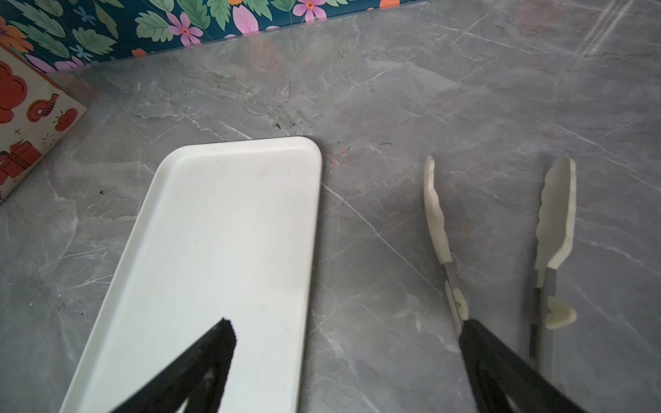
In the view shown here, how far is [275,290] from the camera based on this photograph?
8.68 inches

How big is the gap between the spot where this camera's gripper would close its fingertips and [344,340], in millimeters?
120

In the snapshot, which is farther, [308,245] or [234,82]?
[234,82]

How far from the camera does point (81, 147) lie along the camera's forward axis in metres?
0.37

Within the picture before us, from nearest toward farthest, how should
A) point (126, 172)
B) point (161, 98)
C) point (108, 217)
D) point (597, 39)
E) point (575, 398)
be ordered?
1. point (575, 398)
2. point (597, 39)
3. point (108, 217)
4. point (126, 172)
5. point (161, 98)

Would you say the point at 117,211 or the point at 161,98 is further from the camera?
the point at 161,98

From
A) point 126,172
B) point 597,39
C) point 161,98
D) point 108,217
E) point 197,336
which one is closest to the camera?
point 197,336

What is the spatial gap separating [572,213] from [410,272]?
12.9 centimetres

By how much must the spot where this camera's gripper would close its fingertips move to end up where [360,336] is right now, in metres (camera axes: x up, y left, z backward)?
(-0.058, -0.014, -0.102)

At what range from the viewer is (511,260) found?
197 millimetres

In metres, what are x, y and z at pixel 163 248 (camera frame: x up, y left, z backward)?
(-0.052, 0.208, -0.264)

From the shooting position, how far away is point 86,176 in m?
0.34

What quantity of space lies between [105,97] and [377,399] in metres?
0.59

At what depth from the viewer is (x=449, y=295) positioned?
196 millimetres

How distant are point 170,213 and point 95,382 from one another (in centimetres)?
16.1

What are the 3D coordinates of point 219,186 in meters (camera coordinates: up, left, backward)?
(0.015, 0.153, -0.282)

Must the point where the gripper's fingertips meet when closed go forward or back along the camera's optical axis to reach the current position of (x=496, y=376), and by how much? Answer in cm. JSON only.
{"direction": "back", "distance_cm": 2.9}

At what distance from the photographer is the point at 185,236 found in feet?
0.87

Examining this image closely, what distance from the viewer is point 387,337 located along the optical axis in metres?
0.19

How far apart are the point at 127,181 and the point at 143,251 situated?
0.12 meters

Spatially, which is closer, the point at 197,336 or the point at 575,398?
the point at 575,398

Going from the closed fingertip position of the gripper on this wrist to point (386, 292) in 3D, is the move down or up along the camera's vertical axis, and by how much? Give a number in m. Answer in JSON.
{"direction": "down", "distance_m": 0.026}

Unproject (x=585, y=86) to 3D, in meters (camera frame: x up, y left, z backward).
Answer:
(0.112, -0.252, -0.244)

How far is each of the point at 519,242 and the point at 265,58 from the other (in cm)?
40.6

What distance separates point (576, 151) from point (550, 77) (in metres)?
0.09

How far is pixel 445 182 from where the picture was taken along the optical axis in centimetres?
23.4

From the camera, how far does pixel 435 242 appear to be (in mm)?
214
